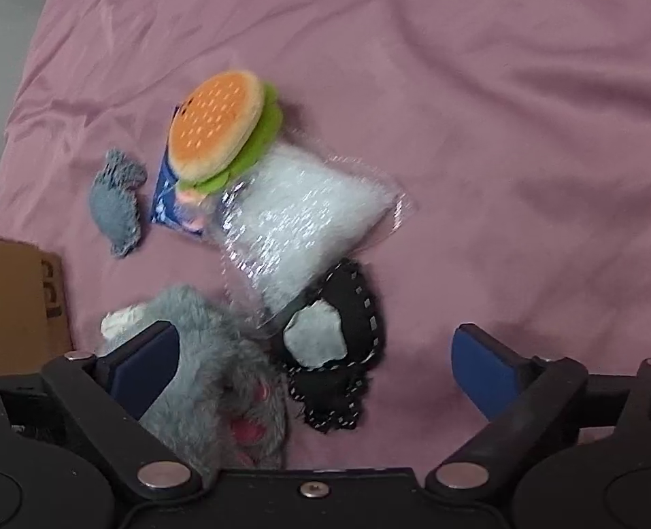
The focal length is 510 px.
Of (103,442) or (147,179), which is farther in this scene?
(147,179)

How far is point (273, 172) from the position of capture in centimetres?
21.7

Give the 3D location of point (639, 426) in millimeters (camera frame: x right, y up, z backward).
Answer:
(48, -27, -65)

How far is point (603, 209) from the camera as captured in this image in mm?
160

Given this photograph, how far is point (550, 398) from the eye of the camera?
0.079 meters

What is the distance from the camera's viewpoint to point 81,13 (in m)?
0.431

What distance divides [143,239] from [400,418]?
0.204 metres

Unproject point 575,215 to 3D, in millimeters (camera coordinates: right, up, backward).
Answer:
(89, 15, -165)

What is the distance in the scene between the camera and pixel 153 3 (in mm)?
355

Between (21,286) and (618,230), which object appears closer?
(618,230)

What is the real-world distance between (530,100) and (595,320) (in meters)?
0.086

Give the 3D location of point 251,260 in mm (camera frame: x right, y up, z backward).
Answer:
(-31, 2, -212)

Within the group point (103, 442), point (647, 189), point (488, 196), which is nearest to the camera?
point (103, 442)

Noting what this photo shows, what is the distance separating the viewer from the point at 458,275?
18.9 centimetres

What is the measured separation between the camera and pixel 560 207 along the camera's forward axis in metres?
0.168

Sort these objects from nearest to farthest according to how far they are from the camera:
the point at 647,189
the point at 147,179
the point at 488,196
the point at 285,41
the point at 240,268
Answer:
the point at 647,189 < the point at 488,196 < the point at 240,268 < the point at 285,41 < the point at 147,179

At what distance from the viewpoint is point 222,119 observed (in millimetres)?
216

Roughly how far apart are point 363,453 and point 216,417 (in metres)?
0.062

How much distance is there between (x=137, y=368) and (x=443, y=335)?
0.385 feet

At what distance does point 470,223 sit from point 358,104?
0.080 metres

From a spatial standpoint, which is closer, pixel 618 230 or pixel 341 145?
pixel 618 230

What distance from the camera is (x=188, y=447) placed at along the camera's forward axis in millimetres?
183

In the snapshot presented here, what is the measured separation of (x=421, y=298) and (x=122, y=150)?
241 millimetres
